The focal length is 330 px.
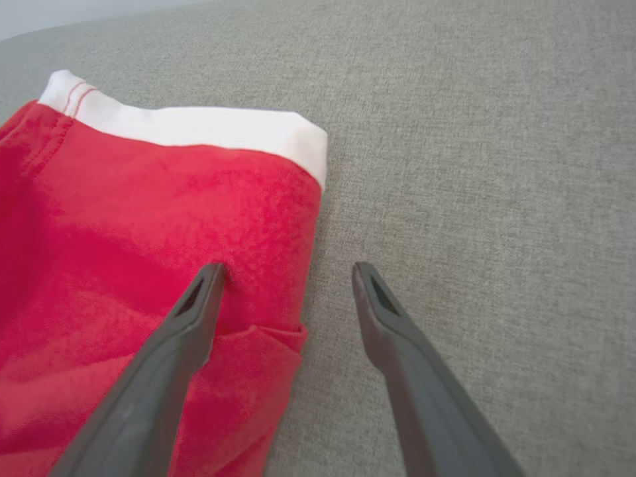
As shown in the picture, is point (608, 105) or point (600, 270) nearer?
point (600, 270)

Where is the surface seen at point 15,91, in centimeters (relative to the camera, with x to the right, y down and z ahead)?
(-27.5, -13.4, 27.0)

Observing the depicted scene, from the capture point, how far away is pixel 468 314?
4.71 inches

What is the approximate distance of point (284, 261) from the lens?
12.3cm

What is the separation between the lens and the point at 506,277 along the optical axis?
0.399 feet

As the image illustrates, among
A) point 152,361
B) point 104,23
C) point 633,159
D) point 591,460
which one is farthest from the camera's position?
point 104,23

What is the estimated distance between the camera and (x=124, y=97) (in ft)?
0.700

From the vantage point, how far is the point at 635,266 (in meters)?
0.115

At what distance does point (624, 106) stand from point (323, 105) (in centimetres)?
13.0

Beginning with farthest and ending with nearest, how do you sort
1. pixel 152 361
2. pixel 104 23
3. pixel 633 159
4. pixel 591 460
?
pixel 104 23, pixel 633 159, pixel 591 460, pixel 152 361

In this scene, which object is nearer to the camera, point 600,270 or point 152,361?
point 152,361

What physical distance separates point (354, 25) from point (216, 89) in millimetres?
92

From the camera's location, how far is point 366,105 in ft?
0.541

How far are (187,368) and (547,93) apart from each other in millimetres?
179

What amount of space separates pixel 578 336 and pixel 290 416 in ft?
0.335

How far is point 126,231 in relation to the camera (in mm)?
148

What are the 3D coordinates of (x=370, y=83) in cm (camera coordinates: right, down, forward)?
(2.7, -8.0, 17.0)

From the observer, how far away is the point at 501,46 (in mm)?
165

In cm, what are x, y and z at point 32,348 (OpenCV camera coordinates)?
(-13.0, 5.0, 13.8)

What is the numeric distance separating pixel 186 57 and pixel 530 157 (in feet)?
0.707

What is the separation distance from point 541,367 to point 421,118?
0.111 meters

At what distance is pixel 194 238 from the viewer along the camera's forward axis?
135 millimetres

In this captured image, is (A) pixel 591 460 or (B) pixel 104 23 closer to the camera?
(A) pixel 591 460
